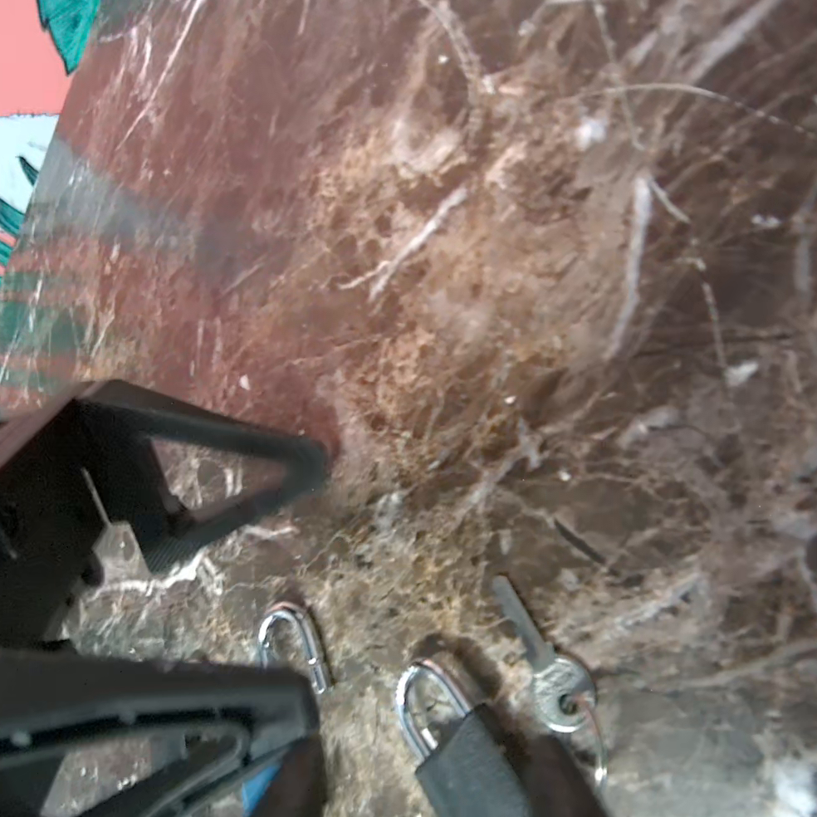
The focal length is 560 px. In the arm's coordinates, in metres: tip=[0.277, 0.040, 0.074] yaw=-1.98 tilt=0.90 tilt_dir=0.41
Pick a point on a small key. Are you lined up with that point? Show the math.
Small key: at (563, 682)
Where the gripper would land if lowered straight down: (579, 682)
Offset right in the picture ≈ -0.004 m
Offset up in the picture ≈ -0.001 m
Picture right, in the arm's axes = (cos(yaw), sin(yaw)) = (cos(-1.98), sin(-1.98)) = (-0.398, -0.917)
Picture up, in the arm's axes = (-sin(yaw), cos(yaw)) = (0.917, -0.398)
Move = offset right × picture right + offset up × picture up = -0.004 × (-0.398, -0.917) + (-0.001) × (0.917, -0.398) = (0.001, 0.004) m
Goal = tip + move = (0.277, 0.040) + (0.001, 0.004) = (0.278, 0.044) m
Length of the move = √(0.001² + 0.004²) = 0.004 m
Lined up (within 0.02 m)? 0.004 < 0.02, so yes
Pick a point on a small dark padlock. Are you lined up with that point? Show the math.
Small dark padlock: at (468, 783)
Where the gripper would land if lowered straight down: (579, 682)
Offset right in the picture ≈ -0.027 m
Offset up in the picture ≈ -0.027 m
Picture right, in the arm's axes = (cos(yaw), sin(yaw)) = (cos(-1.98), sin(-1.98)) = (-0.398, -0.917)
Picture up, in the arm's axes = (-sin(yaw), cos(yaw)) = (0.917, -0.398)
Move = offset right × picture right + offset up × picture up = -0.027 × (-0.398, -0.917) + (-0.027) × (0.917, -0.398) = (-0.014, 0.036) m
Goal = tip + move = (0.277, 0.040) + (-0.014, 0.036) = (0.263, 0.076) m
Length of the move = √((-0.014)² + 0.036²) = 0.039 m
Lined up (within 0.02 m)? 0.039 ≥ 0.02, so no
